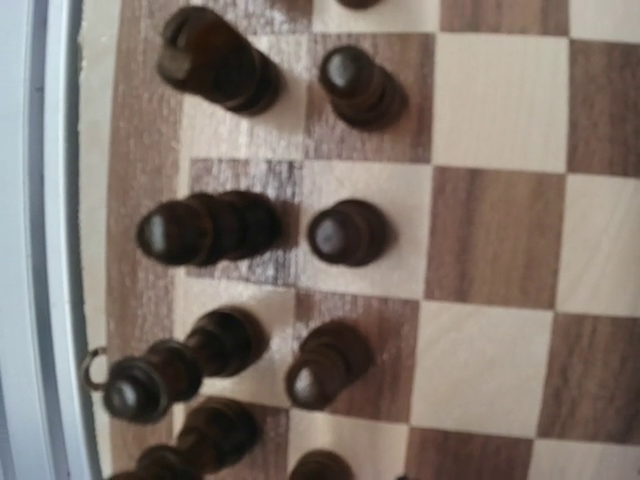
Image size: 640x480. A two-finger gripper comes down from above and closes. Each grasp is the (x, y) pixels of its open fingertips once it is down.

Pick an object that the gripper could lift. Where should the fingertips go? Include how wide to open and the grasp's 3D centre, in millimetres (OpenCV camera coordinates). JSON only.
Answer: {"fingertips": [[308, 143], [424, 57]], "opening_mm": 31, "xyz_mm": [11, -30, 108]}

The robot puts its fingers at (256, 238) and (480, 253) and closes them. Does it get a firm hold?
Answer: No

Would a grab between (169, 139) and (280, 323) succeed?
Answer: No

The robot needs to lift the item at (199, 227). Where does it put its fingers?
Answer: [[190, 179], [273, 265]]

